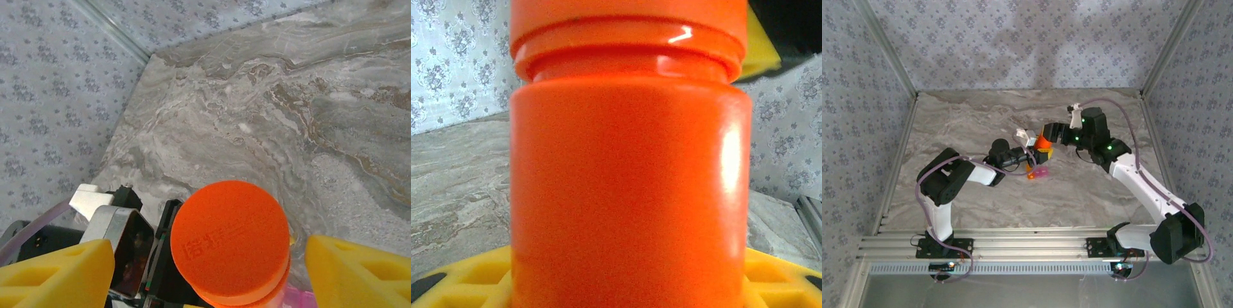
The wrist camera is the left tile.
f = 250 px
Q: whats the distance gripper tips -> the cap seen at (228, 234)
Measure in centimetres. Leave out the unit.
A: 0.9
